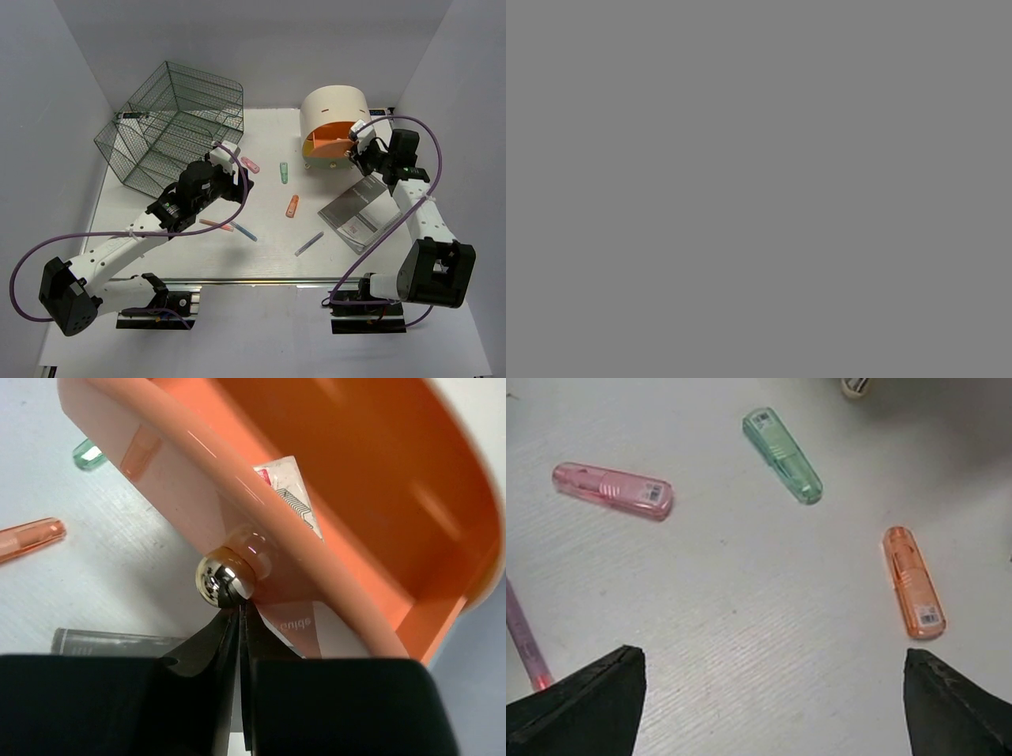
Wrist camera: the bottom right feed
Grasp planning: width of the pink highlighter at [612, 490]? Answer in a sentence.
To fit around the pink highlighter at [612, 490], the fingers should spread 2.8 cm.
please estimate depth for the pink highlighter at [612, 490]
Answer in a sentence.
The distance between the lens and the pink highlighter at [612, 490] is 39.6 cm.
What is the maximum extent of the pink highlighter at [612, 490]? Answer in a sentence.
Taking its longest dimension, the pink highlighter at [612, 490] measures about 8.8 cm.
